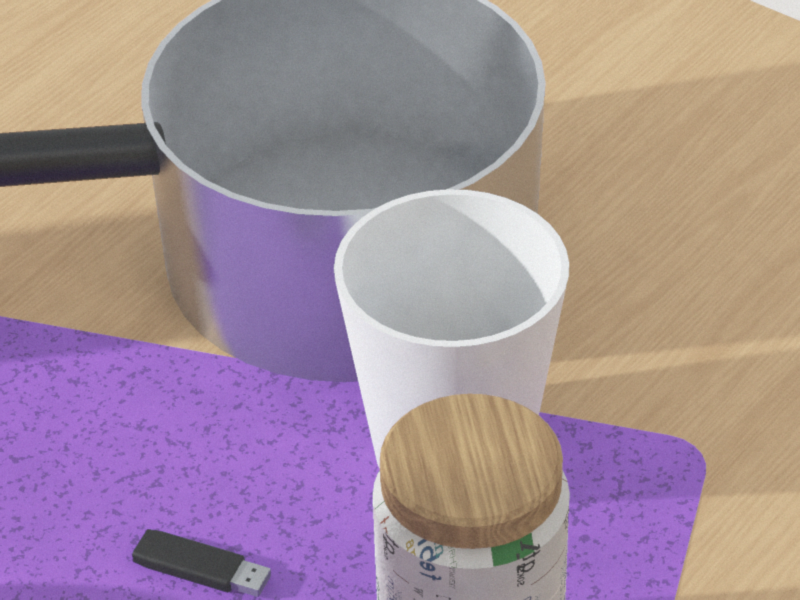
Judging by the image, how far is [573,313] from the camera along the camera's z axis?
1.081 m

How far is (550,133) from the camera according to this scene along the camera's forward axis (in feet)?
3.846

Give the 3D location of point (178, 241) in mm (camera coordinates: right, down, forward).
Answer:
(-93, -25, 1048)

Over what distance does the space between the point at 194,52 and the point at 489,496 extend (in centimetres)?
33.4

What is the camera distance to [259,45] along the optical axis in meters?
1.122

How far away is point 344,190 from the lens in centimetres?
113.8

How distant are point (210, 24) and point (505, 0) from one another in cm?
20.8

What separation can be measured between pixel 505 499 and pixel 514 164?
220 mm

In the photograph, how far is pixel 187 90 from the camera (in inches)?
43.32

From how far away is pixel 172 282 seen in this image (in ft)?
3.557

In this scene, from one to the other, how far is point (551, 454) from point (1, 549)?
0.254 metres

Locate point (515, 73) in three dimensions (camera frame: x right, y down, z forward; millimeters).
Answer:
(50, -99, 1087)

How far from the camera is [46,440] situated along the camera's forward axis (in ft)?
3.381

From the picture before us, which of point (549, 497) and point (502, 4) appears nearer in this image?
point (549, 497)

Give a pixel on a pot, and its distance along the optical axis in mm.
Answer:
(304, 144), 1163 mm

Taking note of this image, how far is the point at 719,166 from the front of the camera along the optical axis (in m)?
1.152

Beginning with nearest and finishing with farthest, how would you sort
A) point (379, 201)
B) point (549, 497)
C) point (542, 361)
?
point (549, 497), point (542, 361), point (379, 201)

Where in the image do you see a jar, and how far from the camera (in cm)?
(471, 504), 83.4 cm

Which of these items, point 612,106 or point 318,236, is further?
point 612,106
